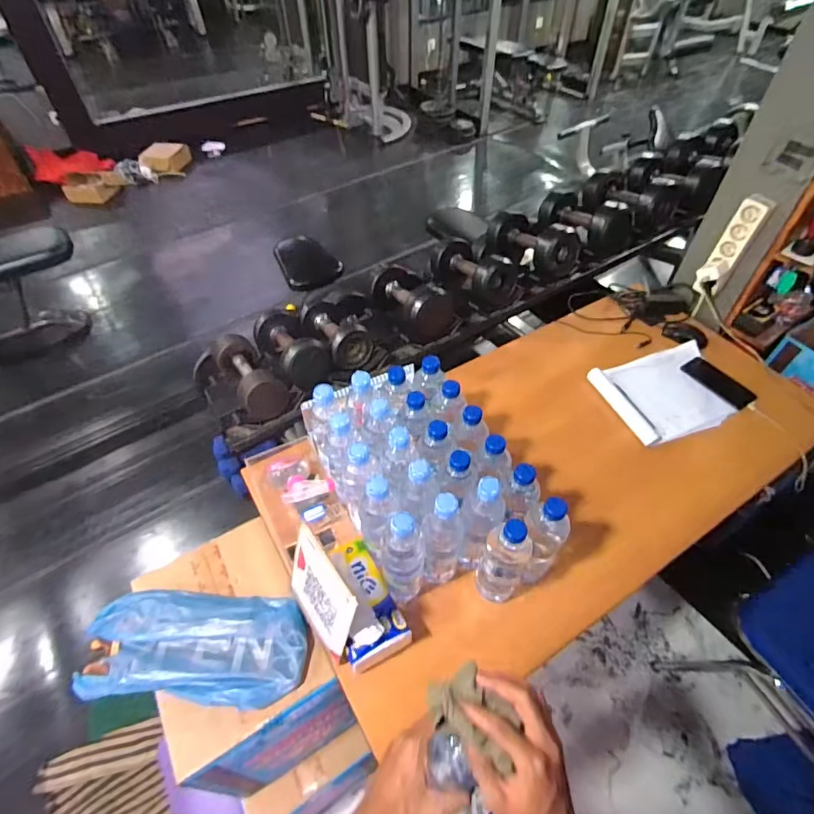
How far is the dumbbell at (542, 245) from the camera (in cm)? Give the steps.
Opposite edges: (487, 231), (578, 263)
True span ≈ 28.3 cm
Span in the image = √((578 - 487)² + (263 - 231)²) = 96 px
Focal length ≈ 470 px
Distance from the camera = focal length × true span / span in the image = 470 × 28.3 / 96 = 138.6 cm
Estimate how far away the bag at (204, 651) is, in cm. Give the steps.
Opposite edges: (90, 640), (309, 652)
True span ≈ 37.3 cm
Span in the image = √((309 - 90)² + (652 - 640)²) = 219 px
Distance from the camera = focal length × true span / span in the image = 470 × 37.3 / 219 = 80.1 cm
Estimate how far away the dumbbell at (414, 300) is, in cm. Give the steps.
Opposite edges: (381, 269), (447, 335)
True span ≈ 24.7 cm
Span in the image = √((447 - 381)² + (335 - 269)²) = 93 px
Distance from the camera = focal length × true span / span in the image = 470 × 24.7 / 93 = 124.8 cm
